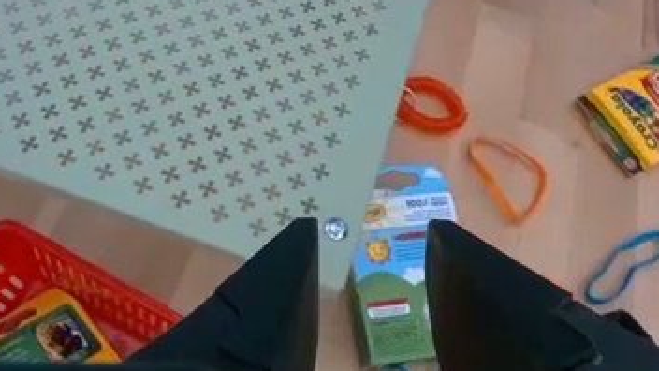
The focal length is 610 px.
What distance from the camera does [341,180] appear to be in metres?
0.253

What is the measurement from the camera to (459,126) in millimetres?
437

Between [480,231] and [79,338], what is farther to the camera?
[480,231]

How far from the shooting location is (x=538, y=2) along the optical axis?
50.0 centimetres

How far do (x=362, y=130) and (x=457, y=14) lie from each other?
25.9cm

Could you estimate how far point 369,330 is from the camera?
0.341 meters

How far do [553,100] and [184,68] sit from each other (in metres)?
0.310

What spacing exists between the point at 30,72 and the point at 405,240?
222mm

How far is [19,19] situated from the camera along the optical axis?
0.253m

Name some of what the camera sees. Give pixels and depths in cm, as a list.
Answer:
- yellow box (43, 340): 31.6 cm

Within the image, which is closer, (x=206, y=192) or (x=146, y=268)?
(x=206, y=192)

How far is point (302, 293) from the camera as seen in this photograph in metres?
0.078

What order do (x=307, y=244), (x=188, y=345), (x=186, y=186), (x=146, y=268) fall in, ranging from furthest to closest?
(x=146, y=268) > (x=186, y=186) > (x=307, y=244) > (x=188, y=345)

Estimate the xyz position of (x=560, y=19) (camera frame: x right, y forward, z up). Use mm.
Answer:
(191, 498, 138)

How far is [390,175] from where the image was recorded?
380mm

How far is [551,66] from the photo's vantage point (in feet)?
1.562

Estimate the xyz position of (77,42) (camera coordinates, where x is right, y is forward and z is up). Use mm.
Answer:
(-109, 254, 62)
